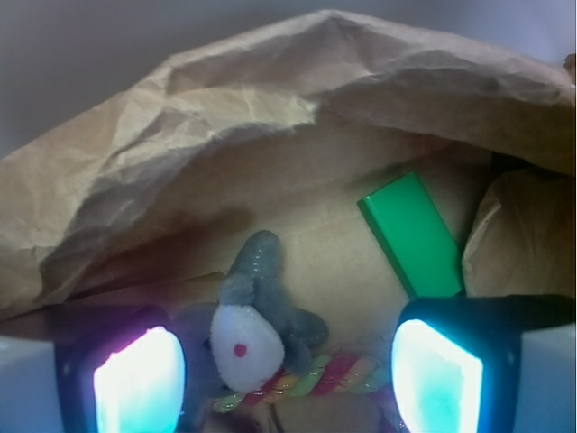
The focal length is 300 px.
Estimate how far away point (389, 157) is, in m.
0.144
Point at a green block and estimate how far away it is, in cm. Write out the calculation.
Location: (401, 216)
Edge pixels: (388, 258), (446, 226)
Size in pixels = sqrt((446 - 388)**2 + (258 - 226)**2) = 66 px
True size ~ 3.0 cm
Distance = focal length * true size / size in pixels = 300 * 3.0 / 66 = 13.6 cm
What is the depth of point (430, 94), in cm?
8.5
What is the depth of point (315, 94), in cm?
7.1
